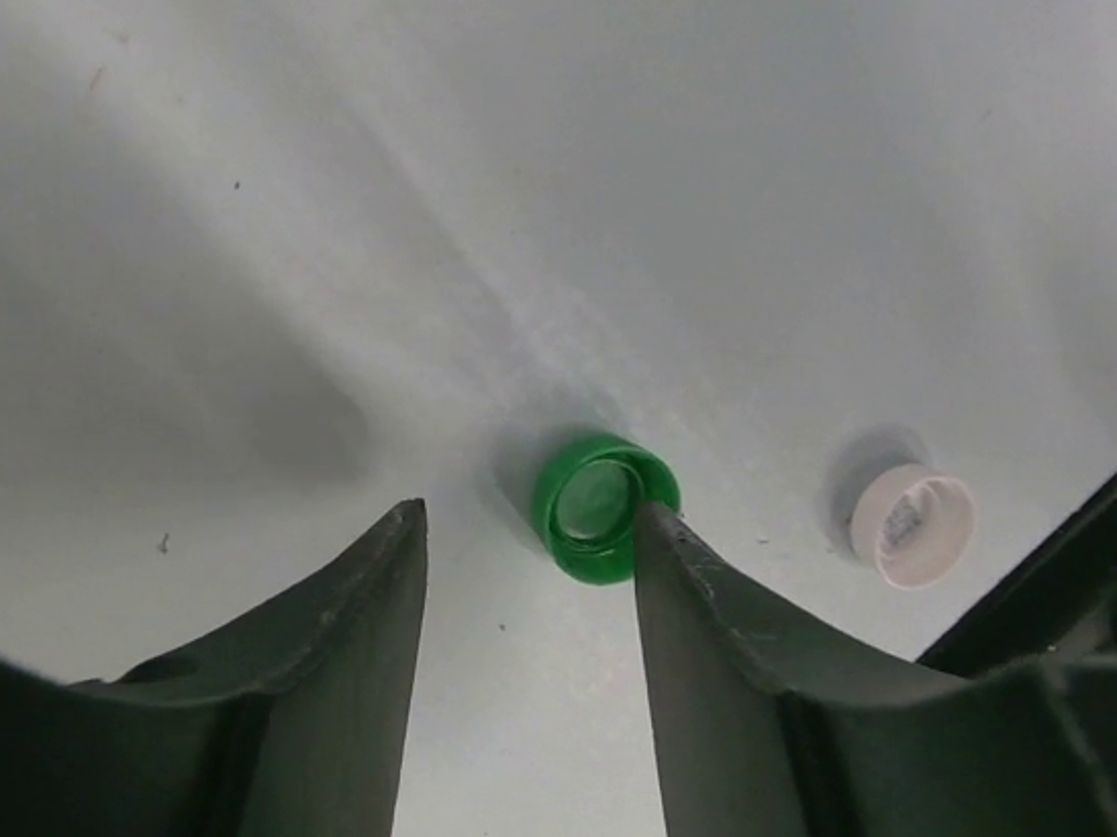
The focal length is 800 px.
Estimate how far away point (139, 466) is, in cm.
14.3
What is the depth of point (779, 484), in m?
0.190
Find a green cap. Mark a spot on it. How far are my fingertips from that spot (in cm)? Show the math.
Where the fingertips would meet: at (528, 519), depth ≈ 14.9 cm
Green cap: at (593, 488), depth ≈ 17.1 cm
Forward = object depth − fingertip depth = 17.1 − 14.9 = 2.2 cm
Right of the fingertips ≈ 1.4 cm
Down from the fingertips ≈ -0.4 cm
Straight-line distance = √(forward² + right² + down²) = √(2.2² + 1.4² + (-0.4)²) = 2.6 cm
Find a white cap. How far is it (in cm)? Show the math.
Position in the image: (913, 519)
Opposite edges: (874, 567), (954, 479)
Size in the image = √((954 − 874)² + (567 − 479)²) = 119 px
True size ≈ 3.0 cm
Distance from the camera = focal length × true size ÷ size in the image = 800 × 3.0 ÷ 119 = 20.2 cm
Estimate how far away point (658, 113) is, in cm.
15.5
